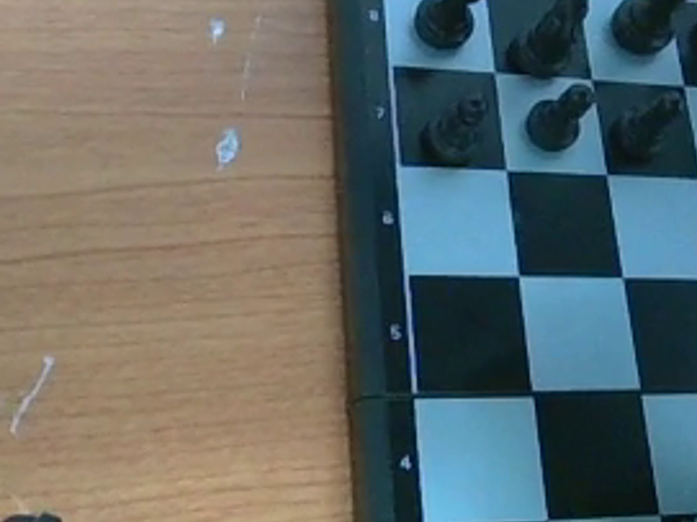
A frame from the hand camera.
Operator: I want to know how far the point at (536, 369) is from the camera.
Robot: 0.269 m
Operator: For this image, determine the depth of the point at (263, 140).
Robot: 0.290 m
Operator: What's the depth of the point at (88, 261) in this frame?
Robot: 0.267 m
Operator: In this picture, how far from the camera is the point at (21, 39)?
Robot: 0.283 m
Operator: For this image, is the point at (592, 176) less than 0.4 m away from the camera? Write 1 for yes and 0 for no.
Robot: 1
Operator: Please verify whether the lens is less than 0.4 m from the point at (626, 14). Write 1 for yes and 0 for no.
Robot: 1
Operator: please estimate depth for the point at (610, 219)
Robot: 0.289 m
